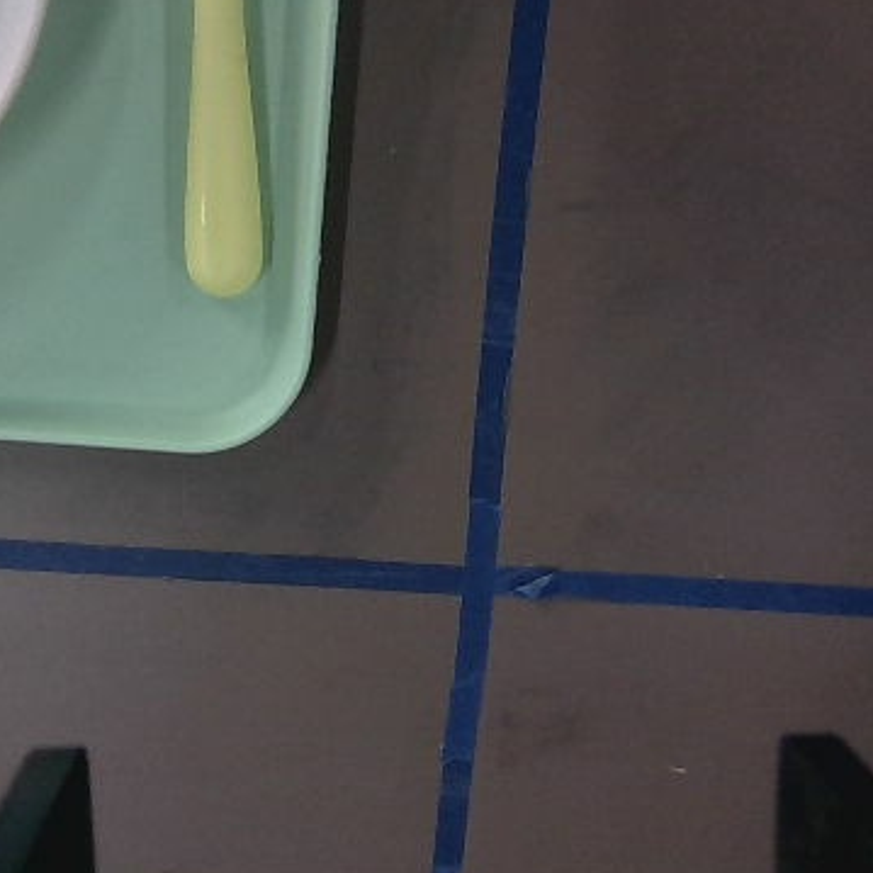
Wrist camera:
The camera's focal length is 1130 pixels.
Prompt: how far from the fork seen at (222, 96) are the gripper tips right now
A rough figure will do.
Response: 21 cm

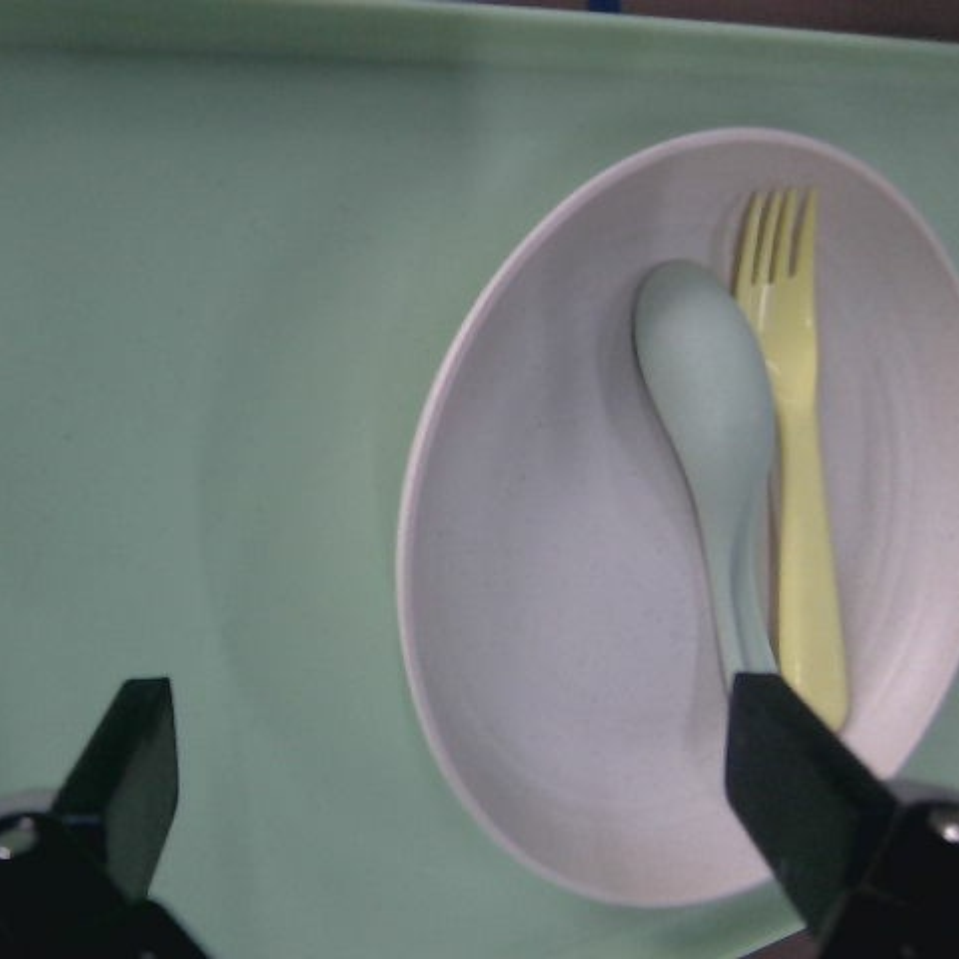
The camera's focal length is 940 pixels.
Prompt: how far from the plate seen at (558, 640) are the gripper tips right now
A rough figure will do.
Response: 10 cm

